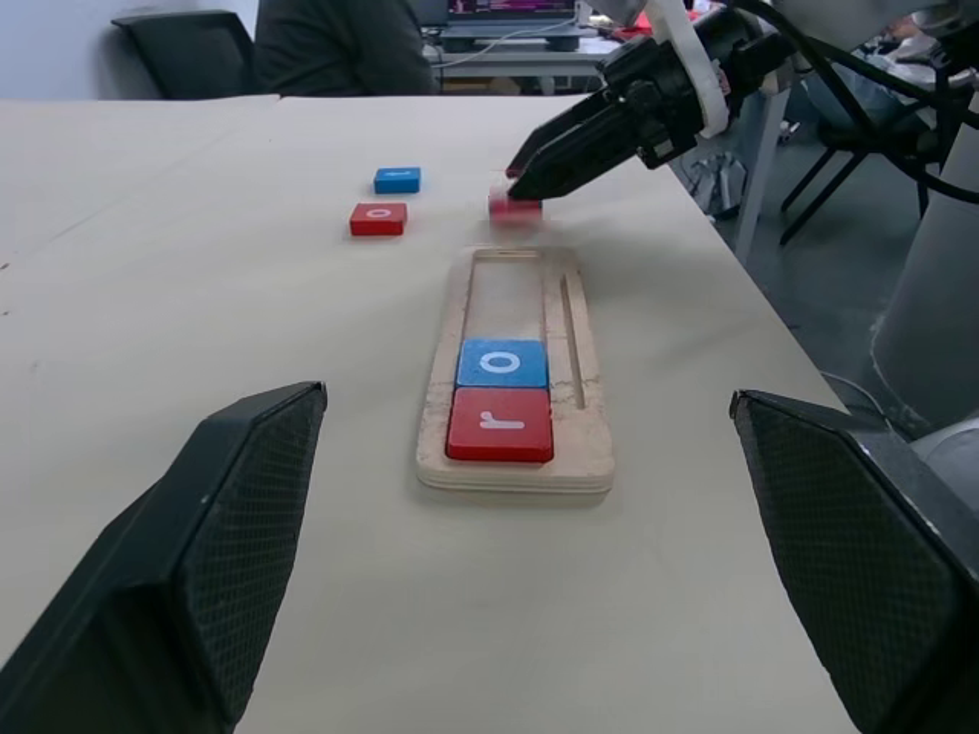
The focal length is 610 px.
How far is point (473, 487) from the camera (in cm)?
16.8
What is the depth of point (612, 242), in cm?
32.3
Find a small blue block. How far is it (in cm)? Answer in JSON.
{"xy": [392, 179], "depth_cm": 38.8}
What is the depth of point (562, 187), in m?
0.309
